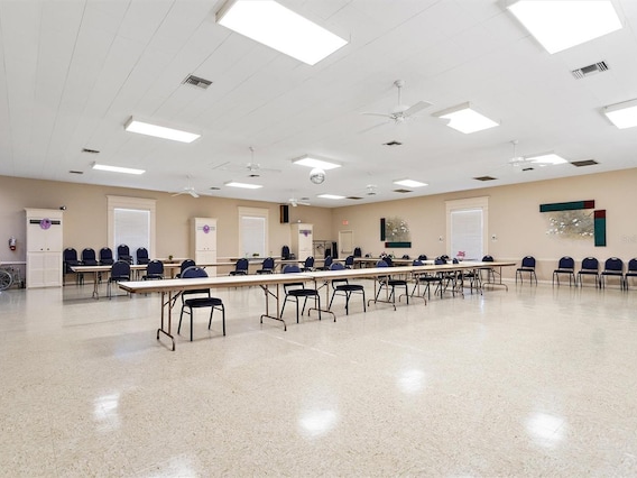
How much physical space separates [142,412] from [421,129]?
17.3ft

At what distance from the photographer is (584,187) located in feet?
32.3

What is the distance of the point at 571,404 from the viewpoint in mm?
2609

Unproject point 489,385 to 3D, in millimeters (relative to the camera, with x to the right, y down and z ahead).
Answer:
(1333, 1146, 2938)

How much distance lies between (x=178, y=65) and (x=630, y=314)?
7.21 metres

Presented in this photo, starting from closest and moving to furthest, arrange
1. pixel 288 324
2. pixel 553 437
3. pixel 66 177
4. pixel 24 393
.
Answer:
pixel 553 437 → pixel 24 393 → pixel 288 324 → pixel 66 177

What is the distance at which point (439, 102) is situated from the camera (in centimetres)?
475

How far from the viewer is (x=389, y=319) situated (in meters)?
5.52

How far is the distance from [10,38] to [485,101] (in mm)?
5131

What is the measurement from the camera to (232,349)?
3.86 metres

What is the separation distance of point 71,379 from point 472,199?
38.3ft

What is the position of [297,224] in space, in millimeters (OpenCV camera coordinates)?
(-860, -565, 14718)

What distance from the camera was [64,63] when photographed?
3605 millimetres

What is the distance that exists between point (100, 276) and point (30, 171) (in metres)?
3.13

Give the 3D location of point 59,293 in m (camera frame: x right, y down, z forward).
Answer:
(-5.94, 1.25, 8.16)

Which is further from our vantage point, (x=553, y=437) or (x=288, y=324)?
(x=288, y=324)

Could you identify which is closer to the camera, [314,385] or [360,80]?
[314,385]

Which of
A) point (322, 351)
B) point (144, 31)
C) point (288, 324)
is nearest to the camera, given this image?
point (144, 31)

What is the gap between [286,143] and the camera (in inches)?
254

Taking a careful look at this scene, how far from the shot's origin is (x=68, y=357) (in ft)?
11.5

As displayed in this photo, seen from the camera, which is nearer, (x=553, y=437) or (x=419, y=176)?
(x=553, y=437)

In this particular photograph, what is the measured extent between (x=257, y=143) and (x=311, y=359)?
4.17 meters

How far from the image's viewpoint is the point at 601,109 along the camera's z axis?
512 cm
